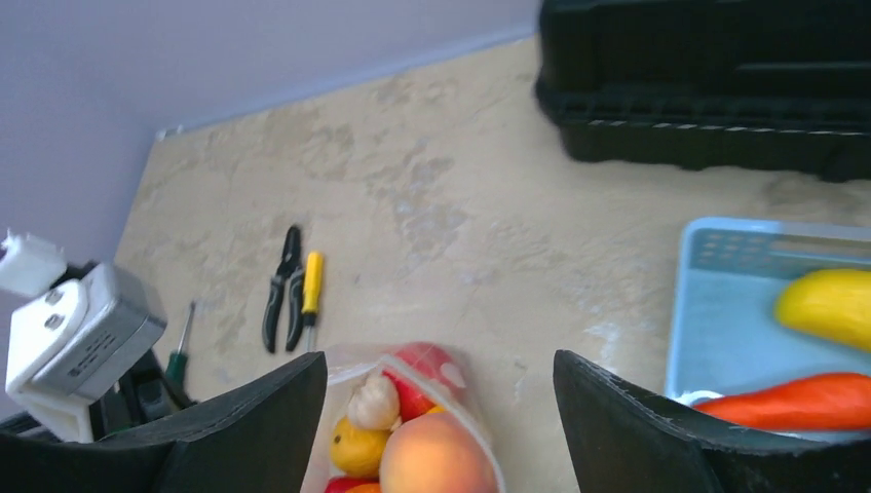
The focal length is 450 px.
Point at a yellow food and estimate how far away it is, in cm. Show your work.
Location: (827, 305)
Edge pixels: (822, 269), (822, 337)
Size in pixels = 337 - 269 = 68 px
Real size: about 5.3 cm
Distance from the camera = focal length * real size / size in pixels = 450 * 5.3 / 68 = 35.1 cm
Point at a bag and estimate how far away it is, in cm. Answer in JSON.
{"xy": [411, 426], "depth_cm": 29.5}
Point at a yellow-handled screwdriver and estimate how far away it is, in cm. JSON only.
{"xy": [310, 288], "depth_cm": 55.5}
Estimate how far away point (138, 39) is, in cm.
66.6
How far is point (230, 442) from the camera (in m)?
0.080
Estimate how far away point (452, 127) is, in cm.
60.0
